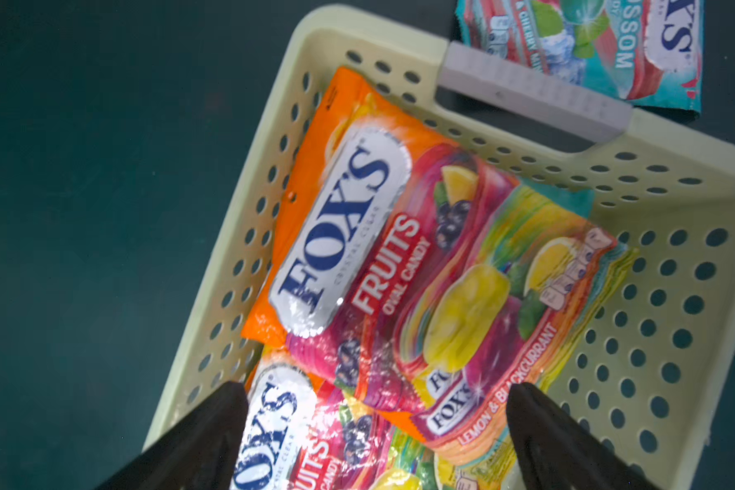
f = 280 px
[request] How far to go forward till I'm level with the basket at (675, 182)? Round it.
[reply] 7 cm
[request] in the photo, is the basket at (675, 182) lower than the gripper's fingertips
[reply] no
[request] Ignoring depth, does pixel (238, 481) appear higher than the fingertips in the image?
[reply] no
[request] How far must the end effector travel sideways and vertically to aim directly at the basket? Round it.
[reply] right 15 cm, up 5 cm
